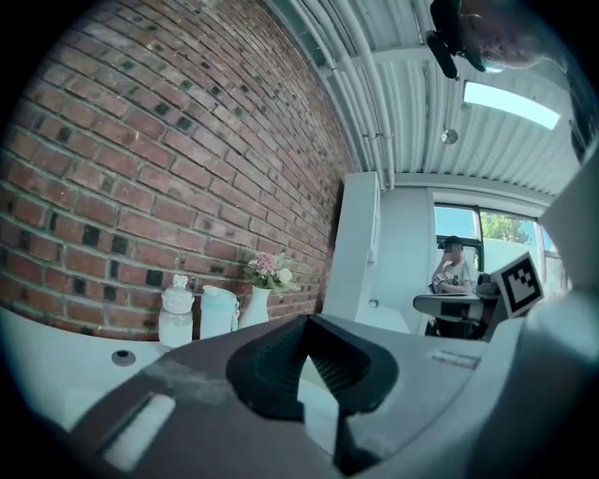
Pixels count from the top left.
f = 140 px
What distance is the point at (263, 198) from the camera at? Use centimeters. Roughly 52.4 cm
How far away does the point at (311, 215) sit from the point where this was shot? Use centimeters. Roughly 82.9 cm
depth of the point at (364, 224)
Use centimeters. Roughly 95.2 cm
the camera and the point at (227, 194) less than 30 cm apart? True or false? False
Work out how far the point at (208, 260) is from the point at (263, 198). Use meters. Roughly 0.301 m
